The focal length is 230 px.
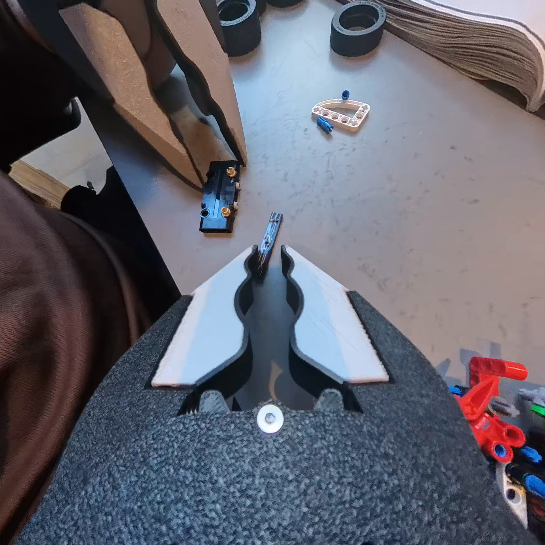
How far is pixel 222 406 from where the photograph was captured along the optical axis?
57 mm

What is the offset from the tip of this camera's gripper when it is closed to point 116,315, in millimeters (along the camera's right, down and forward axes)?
(-129, 49, 36)

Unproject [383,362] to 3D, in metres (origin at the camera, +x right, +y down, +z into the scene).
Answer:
(0.033, 0.027, 0.068)

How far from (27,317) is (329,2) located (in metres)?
0.359

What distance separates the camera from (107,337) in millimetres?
177

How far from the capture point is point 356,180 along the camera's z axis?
0.530 ft

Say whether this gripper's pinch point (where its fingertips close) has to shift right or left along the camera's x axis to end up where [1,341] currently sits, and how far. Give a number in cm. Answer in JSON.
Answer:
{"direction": "left", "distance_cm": 16.0}

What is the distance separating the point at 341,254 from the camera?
0.149 metres

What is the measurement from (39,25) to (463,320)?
268mm

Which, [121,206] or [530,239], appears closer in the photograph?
[530,239]

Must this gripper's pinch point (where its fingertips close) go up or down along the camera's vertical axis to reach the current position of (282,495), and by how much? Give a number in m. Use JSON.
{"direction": "down", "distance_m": 0.054}

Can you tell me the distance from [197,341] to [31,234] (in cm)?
19.0

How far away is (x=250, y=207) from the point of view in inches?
6.59

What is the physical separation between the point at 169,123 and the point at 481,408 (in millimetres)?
219

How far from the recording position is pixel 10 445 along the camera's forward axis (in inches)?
4.93

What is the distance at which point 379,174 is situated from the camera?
0.525 ft

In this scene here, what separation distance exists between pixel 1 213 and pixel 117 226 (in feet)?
0.372

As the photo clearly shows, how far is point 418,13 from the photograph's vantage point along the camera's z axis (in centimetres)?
17.2

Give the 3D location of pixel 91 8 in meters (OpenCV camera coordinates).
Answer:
(-0.094, -0.137, 0.118)

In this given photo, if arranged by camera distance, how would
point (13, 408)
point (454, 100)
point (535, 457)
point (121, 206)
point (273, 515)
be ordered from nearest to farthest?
point (273, 515) < point (535, 457) < point (13, 408) < point (454, 100) < point (121, 206)

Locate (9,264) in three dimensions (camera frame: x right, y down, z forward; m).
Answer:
(-0.179, -0.006, 0.156)

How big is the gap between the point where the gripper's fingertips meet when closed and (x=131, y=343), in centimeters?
14.4

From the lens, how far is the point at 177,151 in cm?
14.9

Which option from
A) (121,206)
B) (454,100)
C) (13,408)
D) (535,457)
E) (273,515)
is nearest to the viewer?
(273,515)

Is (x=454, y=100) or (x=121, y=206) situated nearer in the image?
(x=454, y=100)

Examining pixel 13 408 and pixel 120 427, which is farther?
pixel 13 408

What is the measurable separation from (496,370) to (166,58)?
289 mm
